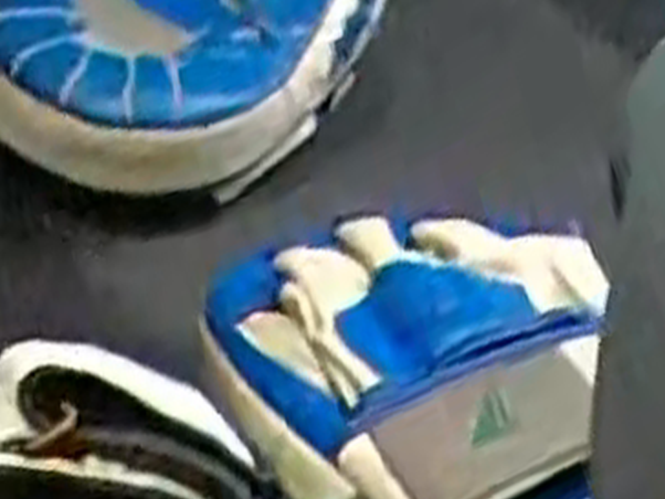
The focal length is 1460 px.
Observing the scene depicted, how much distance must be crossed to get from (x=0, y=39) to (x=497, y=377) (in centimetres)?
40.8

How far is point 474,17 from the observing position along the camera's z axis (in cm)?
102.9

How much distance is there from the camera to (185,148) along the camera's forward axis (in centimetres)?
81.6

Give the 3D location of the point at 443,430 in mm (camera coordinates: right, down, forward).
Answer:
(42, 69, 564)

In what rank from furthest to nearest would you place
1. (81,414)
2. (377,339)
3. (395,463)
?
(377,339), (395,463), (81,414)

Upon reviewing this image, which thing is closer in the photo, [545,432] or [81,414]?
[81,414]

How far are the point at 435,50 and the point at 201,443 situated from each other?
534 millimetres

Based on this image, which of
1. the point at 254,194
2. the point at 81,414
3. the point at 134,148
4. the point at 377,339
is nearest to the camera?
the point at 81,414

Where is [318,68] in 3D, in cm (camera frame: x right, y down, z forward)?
(-0.8, -10.7, 87.3)

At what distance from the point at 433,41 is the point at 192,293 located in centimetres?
23.6

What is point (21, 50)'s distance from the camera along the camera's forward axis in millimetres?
838

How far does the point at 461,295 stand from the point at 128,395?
203 mm

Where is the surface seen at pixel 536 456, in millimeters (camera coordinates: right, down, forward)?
(76, 77, 556)

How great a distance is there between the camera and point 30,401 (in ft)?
1.610

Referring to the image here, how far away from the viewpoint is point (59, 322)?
2.918ft

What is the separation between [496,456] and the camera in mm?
554

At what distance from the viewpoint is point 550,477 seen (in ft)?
1.842

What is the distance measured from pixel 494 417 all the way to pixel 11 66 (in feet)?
1.324

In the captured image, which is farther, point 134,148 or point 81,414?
point 134,148

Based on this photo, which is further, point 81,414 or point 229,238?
point 229,238

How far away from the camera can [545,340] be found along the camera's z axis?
60.6 centimetres

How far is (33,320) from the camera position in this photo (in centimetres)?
88.3
